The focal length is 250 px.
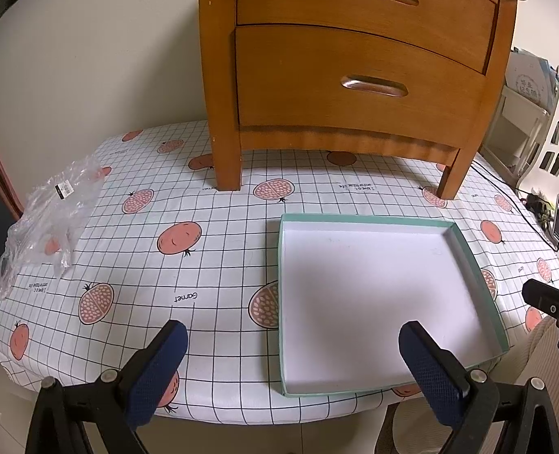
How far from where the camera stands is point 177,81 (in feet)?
1.906

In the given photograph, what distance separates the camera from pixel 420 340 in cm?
8.1

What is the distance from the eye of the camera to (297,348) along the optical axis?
23.5cm

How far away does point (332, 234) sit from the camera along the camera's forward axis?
343 millimetres

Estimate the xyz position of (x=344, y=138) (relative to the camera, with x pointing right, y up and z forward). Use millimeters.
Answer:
(94, 132, 345)

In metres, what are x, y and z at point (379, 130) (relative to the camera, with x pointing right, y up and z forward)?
(0.143, 0.144, 0.329)

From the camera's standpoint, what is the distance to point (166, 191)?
42.1 cm

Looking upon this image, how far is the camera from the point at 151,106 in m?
0.622

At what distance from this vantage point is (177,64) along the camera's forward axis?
0.545 m

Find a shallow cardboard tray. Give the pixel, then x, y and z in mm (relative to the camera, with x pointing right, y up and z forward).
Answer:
[472,266], at (276, -50, 278)

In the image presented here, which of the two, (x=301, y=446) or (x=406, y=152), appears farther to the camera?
(x=301, y=446)

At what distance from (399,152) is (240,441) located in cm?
94.1

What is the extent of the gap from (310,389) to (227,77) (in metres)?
0.367

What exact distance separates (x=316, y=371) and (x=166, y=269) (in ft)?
0.738

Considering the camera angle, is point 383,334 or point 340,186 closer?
point 383,334

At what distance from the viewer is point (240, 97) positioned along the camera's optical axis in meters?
0.294

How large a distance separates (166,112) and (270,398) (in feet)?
2.481

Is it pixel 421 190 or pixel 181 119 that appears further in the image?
pixel 181 119
